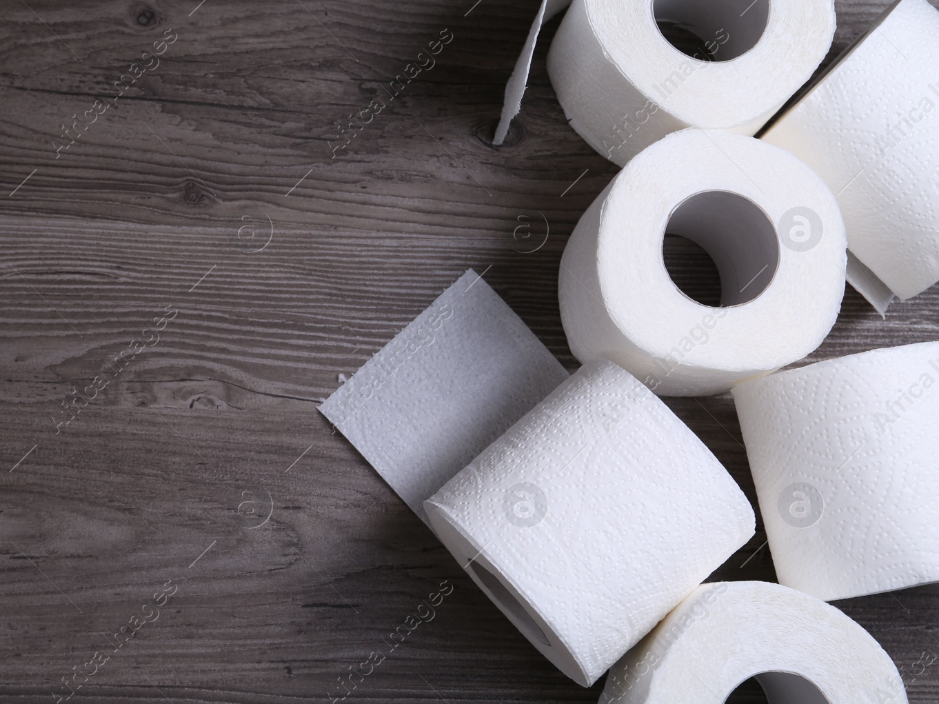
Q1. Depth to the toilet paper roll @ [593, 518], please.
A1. The camera is 35.2 cm from the toilet paper roll @ [593, 518].

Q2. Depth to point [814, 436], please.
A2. The camera is 37.1 cm from point [814, 436].

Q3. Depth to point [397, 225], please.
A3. The camera is 44.4 cm from point [397, 225].

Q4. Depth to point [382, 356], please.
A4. The camera is 43.0 cm from point [382, 356].

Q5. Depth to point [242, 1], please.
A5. The camera is 45.6 cm from point [242, 1].

